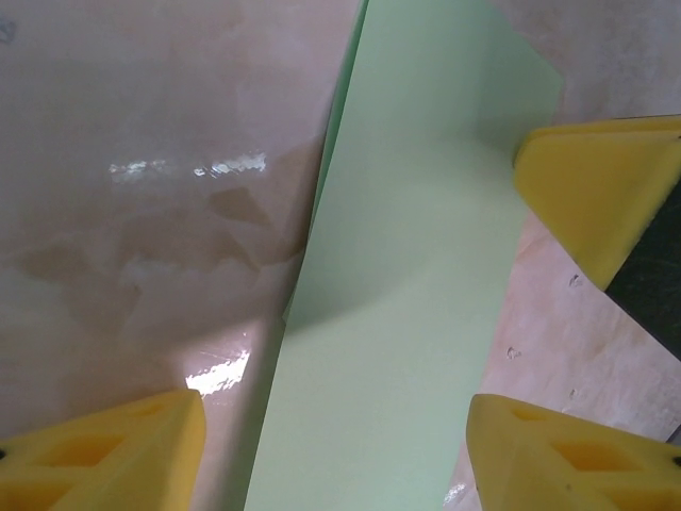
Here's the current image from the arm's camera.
How far is the glossy desk at (229, 165) located from the surface at (328, 384), in inches? Number only.
=> 2.7
Range to the surface at (218, 335), in inches? Number only.
=> 3.9
Tell me which of the surface at (328, 384) and the surface at (15, 356) sits nearer to the lens.
=> surface at (15, 356)
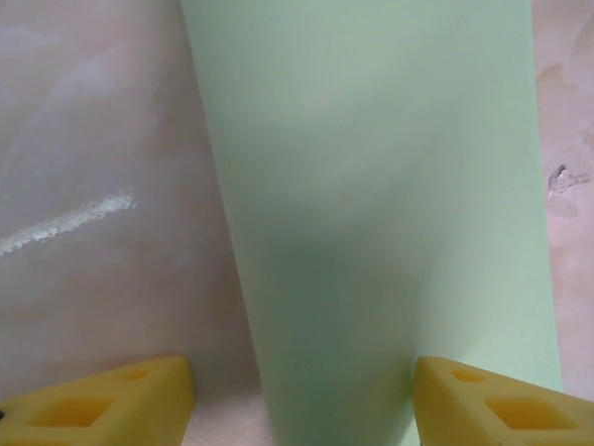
How far is the sheet at (385, 214) located from the surface at (124, 148), in inches? Number only.
=> 2.4
Range to the sheet at (385, 214), in inches? Number only.
=> 3.8
